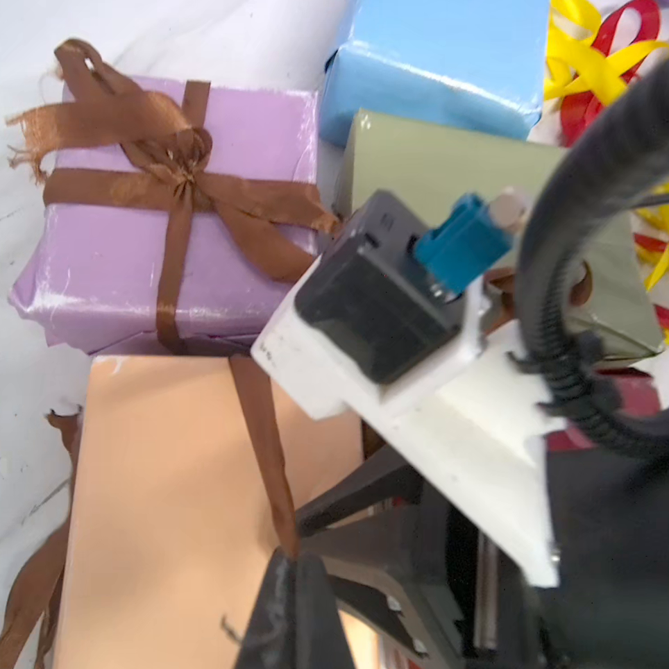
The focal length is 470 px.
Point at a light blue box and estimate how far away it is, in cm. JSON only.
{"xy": [444, 26], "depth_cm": 29.6}
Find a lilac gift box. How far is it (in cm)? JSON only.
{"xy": [87, 284], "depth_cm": 21.5}
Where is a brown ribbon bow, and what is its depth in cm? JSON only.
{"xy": [115, 113], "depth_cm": 22.8}
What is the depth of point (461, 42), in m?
0.294
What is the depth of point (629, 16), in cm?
44.4
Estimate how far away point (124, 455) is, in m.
0.205
